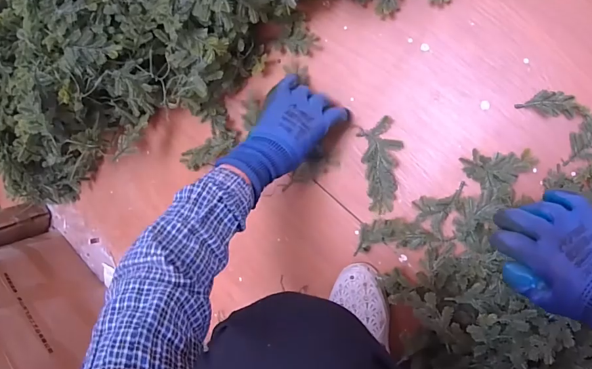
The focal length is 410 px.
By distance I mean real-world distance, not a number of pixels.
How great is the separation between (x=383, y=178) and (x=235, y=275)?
30.8 cm

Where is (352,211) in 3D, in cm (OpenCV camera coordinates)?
(7.8, 3.8, 55.6)

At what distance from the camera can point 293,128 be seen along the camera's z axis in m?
0.485

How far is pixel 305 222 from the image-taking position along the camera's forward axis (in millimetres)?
596

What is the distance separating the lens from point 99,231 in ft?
2.791

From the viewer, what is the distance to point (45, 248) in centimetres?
84.1

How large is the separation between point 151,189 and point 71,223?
1.194ft

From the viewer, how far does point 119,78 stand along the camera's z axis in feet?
1.869

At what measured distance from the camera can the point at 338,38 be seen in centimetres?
56.0

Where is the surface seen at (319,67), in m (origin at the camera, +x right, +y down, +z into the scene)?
(0.028, -0.170, 0.574)

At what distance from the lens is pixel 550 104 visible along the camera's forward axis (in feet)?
1.377

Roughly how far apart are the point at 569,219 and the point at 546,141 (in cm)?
21.7

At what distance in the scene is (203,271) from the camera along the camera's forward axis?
14.39 inches

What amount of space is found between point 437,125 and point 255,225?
12.48 inches

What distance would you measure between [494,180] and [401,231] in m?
0.141

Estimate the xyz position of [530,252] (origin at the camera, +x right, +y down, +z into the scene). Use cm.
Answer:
(18.2, 5.1, 27.5)

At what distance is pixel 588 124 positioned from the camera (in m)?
0.398
